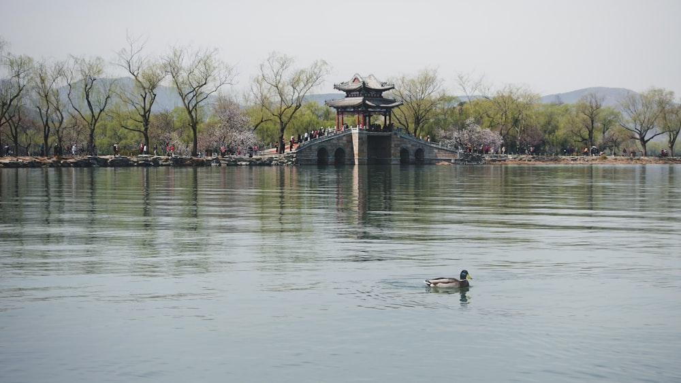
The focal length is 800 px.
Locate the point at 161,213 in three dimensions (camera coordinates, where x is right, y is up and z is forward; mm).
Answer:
(-6165, -749, 27594)

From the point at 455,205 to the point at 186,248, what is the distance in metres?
14.9

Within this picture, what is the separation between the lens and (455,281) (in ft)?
44.2

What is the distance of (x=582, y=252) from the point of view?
59.7 feet

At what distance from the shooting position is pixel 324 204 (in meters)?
31.7

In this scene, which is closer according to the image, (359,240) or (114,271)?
(114,271)

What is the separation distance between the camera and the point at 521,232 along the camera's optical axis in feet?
71.9

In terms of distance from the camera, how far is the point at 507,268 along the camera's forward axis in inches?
630

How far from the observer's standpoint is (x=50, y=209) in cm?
2862

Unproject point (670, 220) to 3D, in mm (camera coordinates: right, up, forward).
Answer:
(10412, -924, 25344)

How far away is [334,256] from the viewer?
17.5 metres

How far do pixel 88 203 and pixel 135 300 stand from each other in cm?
2001

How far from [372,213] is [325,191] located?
1286cm

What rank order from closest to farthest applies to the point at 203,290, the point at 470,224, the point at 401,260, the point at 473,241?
the point at 203,290 < the point at 401,260 < the point at 473,241 < the point at 470,224

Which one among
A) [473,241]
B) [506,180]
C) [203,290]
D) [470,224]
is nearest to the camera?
[203,290]

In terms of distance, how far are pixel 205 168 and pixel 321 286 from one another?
66.5 m

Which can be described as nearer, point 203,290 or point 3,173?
point 203,290

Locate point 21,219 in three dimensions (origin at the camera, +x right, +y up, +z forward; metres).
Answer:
(-10.02, -0.88, 25.23)

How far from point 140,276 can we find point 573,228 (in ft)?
42.7

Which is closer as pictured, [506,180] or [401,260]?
[401,260]

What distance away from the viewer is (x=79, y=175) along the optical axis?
190 ft

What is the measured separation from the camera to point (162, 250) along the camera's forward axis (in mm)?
18531

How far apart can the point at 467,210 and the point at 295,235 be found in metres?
9.66
